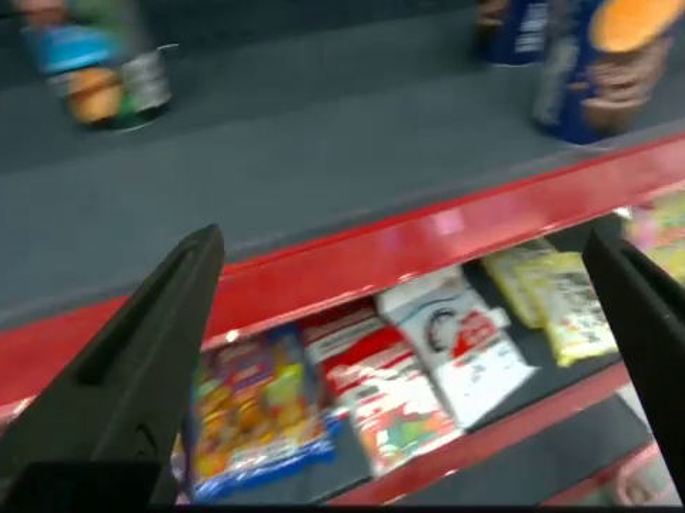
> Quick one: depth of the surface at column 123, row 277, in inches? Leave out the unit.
9.7
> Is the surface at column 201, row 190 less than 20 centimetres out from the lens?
No
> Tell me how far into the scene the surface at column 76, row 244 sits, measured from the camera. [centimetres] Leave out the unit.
27.1
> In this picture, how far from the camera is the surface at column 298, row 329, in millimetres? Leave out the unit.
693
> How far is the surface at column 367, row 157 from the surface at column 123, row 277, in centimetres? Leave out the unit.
16.4
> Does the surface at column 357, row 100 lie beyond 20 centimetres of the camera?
Yes
